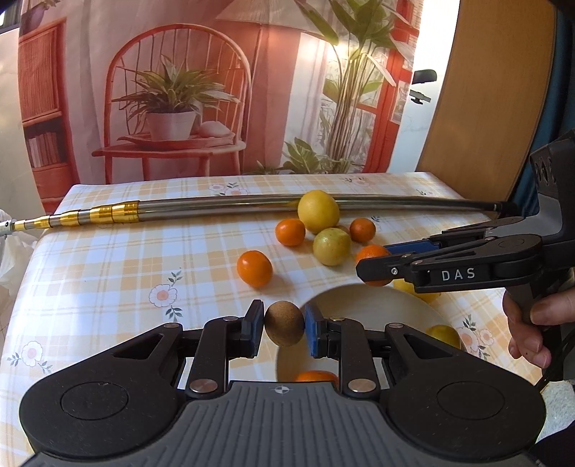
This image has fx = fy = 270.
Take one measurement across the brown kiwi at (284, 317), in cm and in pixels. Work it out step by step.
Actual size ~ 2.5 cm
Edges: (284, 301), (284, 347)
Size in pixels = 347 - 301 = 46 px
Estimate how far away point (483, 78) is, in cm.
47.1
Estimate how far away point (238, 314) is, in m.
0.259
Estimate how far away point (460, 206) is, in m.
0.509
